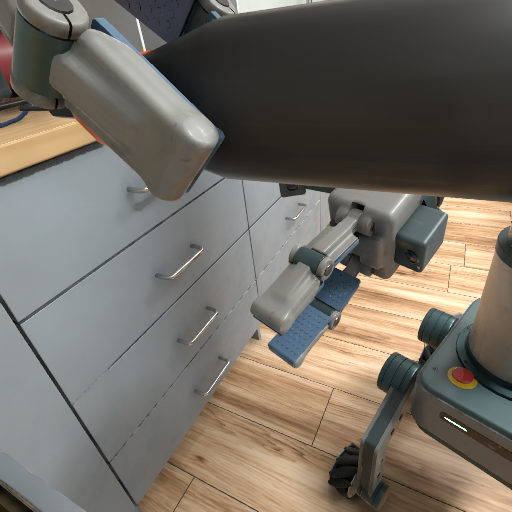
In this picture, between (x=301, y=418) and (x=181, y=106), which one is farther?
(x=301, y=418)

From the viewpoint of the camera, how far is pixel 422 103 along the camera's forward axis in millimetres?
72

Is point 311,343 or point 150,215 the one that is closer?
point 311,343

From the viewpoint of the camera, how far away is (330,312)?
26.3 centimetres

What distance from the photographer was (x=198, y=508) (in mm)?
864

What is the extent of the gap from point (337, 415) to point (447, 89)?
1092 mm

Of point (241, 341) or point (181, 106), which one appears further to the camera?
point (241, 341)

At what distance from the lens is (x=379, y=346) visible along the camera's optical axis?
121.6 centimetres

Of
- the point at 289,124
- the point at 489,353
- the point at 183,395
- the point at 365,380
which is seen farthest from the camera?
the point at 365,380

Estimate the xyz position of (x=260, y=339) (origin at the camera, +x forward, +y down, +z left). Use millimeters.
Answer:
(1304, 307, -17)

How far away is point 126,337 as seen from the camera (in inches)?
26.78

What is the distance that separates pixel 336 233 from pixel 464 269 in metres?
1.524

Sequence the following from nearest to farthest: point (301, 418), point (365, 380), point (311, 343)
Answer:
point (311, 343)
point (301, 418)
point (365, 380)

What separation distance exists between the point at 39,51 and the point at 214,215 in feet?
2.600

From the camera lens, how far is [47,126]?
0.490 metres

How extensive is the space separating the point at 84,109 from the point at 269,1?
2293mm

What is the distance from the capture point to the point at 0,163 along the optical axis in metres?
0.424

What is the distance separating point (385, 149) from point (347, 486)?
0.911m

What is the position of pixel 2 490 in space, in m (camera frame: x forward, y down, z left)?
(0.360, 0.238, 0.257)

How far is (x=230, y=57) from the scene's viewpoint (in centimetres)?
8.9

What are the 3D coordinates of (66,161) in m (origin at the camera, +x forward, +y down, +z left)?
(0.515, -0.137, 0.275)

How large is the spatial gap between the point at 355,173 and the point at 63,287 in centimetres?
56.1

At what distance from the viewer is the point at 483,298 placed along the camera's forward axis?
60.5cm
